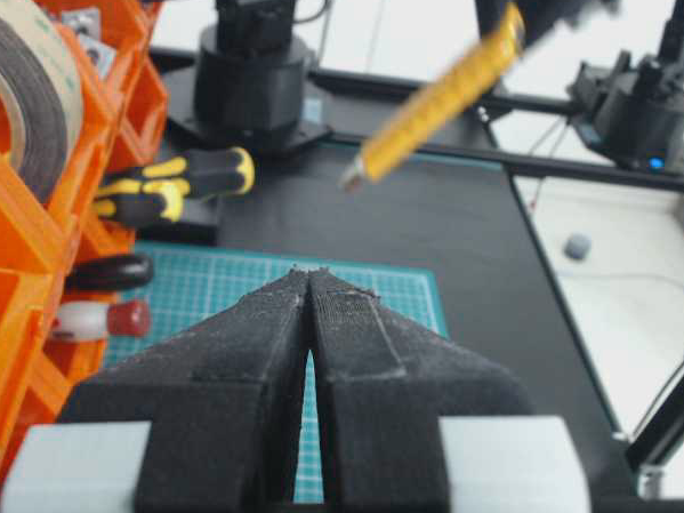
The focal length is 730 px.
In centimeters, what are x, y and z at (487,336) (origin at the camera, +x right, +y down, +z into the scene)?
(12.5, 6.9, 63.2)

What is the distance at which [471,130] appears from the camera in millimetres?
924

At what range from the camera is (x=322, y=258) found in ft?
2.20

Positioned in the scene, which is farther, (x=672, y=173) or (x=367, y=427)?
(x=672, y=173)

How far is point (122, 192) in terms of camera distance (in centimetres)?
41.5

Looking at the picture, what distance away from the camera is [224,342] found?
0.10 metres

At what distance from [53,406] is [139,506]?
27.1 cm

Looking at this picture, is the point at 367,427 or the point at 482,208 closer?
the point at 367,427

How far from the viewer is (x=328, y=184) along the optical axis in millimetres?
768

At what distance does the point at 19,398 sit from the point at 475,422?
19.2 centimetres

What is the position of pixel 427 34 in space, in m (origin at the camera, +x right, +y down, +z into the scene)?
(0.232, -0.601, 1.973)

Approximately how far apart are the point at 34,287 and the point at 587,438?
45.3 cm

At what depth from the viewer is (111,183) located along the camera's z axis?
1.397 feet

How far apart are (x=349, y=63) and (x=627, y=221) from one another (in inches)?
37.94

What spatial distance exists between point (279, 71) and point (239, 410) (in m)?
0.72

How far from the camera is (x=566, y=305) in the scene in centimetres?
68.2

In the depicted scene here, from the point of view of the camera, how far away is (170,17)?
1809 mm

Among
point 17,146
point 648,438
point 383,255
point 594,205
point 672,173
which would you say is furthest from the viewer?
point 594,205

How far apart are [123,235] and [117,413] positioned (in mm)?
378

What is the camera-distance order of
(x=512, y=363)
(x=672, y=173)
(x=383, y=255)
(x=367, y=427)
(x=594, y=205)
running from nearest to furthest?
(x=367, y=427)
(x=512, y=363)
(x=383, y=255)
(x=672, y=173)
(x=594, y=205)

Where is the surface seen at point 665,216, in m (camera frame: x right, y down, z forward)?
(1.002, -0.124, 2.273)

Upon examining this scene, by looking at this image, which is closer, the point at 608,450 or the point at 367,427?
the point at 367,427

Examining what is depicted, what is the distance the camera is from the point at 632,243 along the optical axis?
2.12 meters
